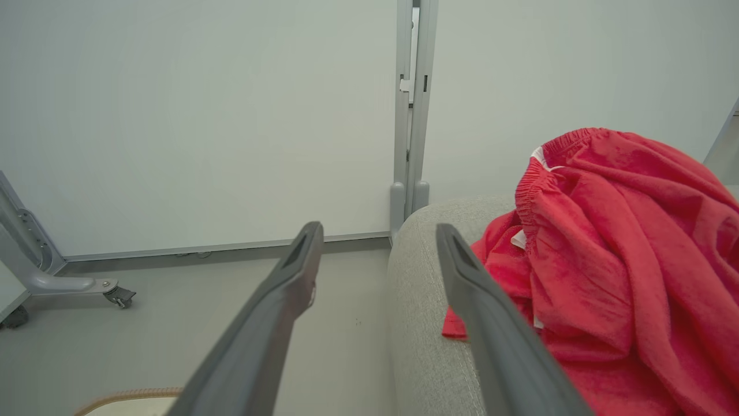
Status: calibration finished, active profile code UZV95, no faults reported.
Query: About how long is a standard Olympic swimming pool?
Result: A standard Olympic swimming pool is 50 metres long.
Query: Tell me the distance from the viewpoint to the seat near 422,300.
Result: ~13 in
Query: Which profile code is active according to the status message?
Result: UZV95
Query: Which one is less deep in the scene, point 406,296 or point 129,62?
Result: Point 406,296
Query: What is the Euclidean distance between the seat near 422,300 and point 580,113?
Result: ~28 in
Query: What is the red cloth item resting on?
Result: The red cloth item is resting on a grey padded piece of furniture.
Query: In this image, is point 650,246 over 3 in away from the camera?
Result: Yes
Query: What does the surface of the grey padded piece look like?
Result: Speckled woven fabric
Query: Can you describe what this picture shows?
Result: A gripper's two grey fingers point towards white panels, with a red piece of clothing lying on a grey upholstered seat to the right and a grey floor below.
